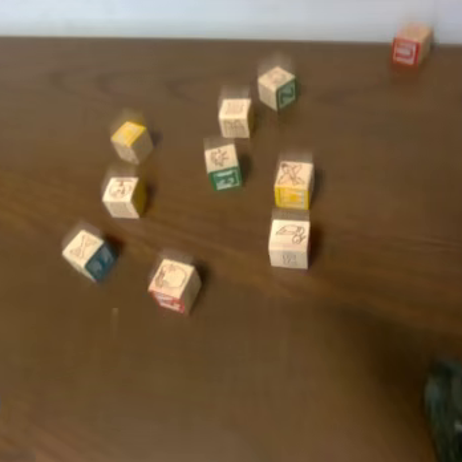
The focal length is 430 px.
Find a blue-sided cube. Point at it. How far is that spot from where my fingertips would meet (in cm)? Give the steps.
Where the fingertips would meet: pixel (200, 395), depth ≈ 9.5 cm
Blue-sided cube: pixel (86, 252), depth ≈ 37.8 cm
Forward = object depth − fingertip depth = 37.8 − 9.5 = 28.3 cm
Right of the fingertips ≈ -10.0 cm
Down from the fingertips ≈ -2.1 cm
Straight-line distance = √(forward² + right² + down²) = √(28.3² + (-10.0)² + (-2.1)²) = 30.1 cm
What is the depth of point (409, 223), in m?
0.36
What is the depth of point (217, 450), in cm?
29.2
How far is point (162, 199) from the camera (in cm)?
43.5
